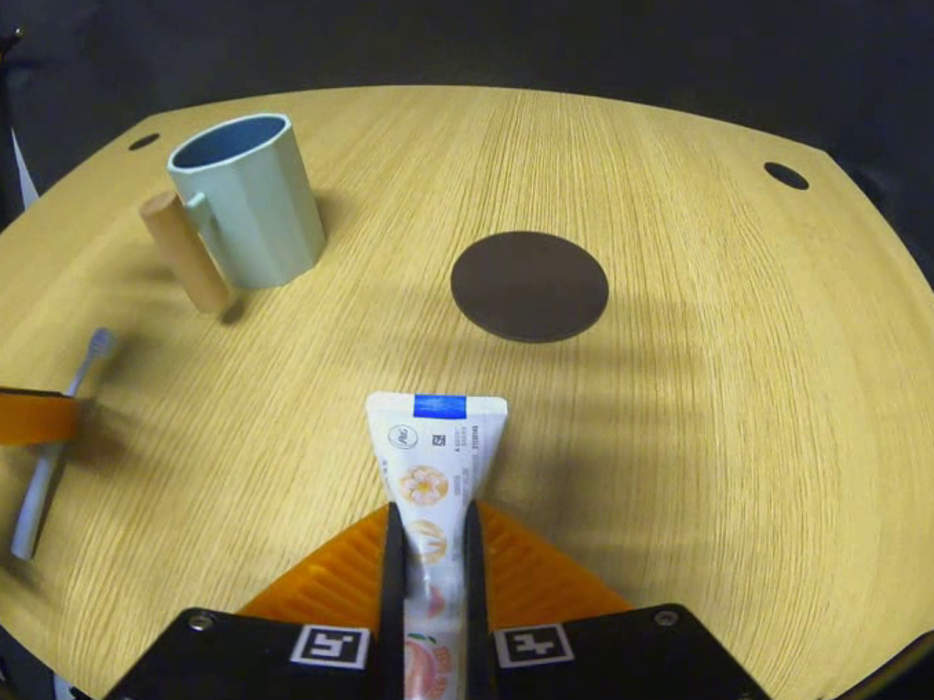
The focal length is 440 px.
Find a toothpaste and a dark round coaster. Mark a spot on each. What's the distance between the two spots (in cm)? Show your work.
Toothpaste: at (438, 431), depth ≈ 14.2 cm
Dark round coaster: at (529, 283), depth ≈ 25.5 cm
Gap across the image ≈ 8.9 cm
Depth gap = 25.5 − 14.2 = 11.3 cm
Distance = √(gap across the image² + depth gap²) = √(8.9² + 11.3²) = 14.4 cm
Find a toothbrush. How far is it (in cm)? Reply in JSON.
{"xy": [101, 342], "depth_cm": 25.8}
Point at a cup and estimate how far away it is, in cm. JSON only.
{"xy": [236, 218], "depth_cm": 22.8}
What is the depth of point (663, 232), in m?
0.283
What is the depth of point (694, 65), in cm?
37.2
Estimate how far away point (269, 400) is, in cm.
21.9
